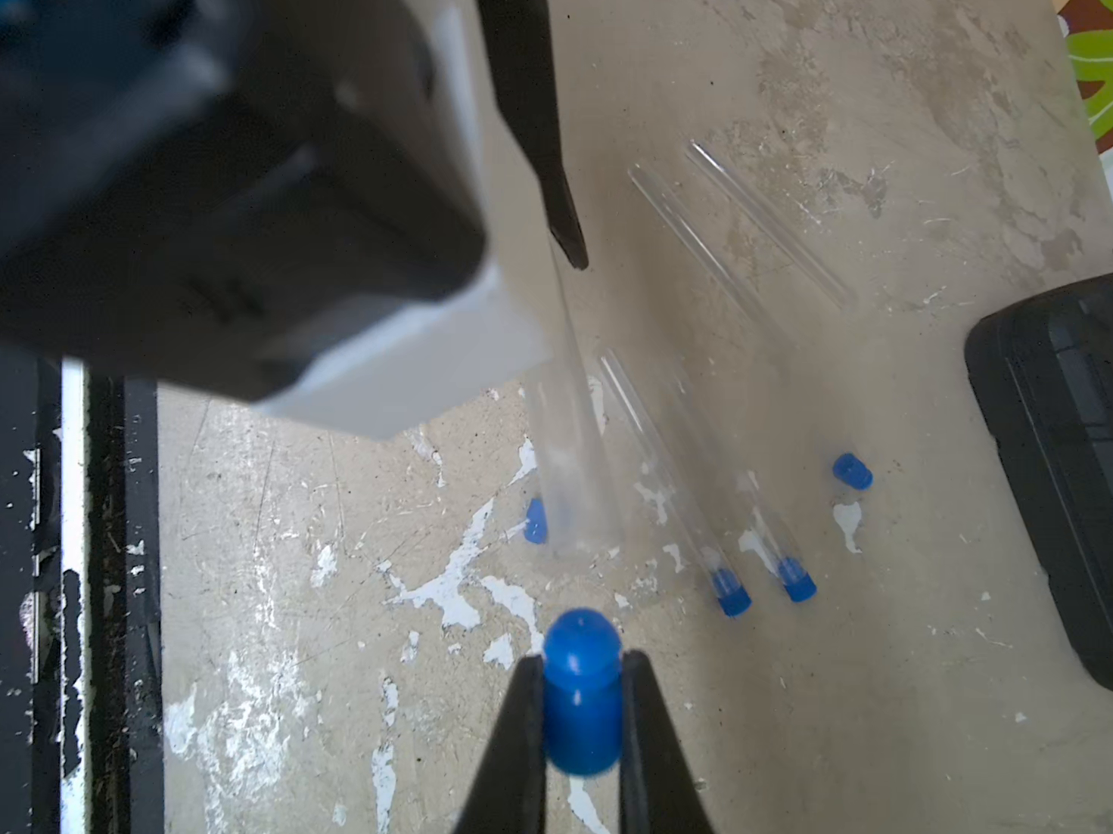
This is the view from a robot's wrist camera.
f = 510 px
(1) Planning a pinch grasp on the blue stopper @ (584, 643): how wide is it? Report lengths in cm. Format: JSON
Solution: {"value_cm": 1.3}
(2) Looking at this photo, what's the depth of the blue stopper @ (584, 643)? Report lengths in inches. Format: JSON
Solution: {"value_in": 3.4}
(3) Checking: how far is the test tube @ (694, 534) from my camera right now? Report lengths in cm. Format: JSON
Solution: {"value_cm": 29.9}
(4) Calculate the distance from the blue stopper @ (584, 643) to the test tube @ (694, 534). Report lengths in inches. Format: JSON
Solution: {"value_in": 8.9}
